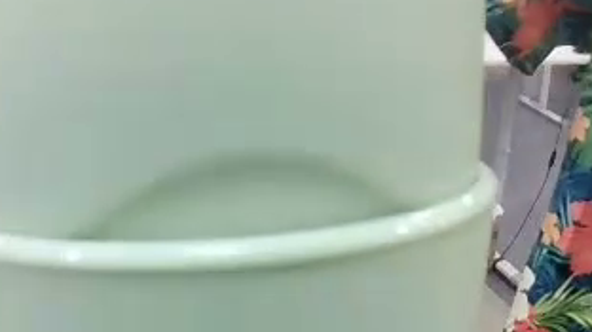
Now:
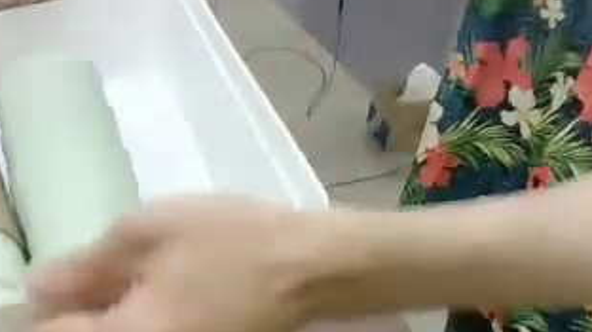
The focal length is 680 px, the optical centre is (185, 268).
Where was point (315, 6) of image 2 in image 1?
hidden
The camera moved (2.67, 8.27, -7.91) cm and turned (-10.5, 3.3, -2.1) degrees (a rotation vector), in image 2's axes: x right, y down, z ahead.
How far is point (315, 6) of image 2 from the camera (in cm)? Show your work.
Match in image 1: hidden, so can't triangulate
Depth: about 348.2 cm
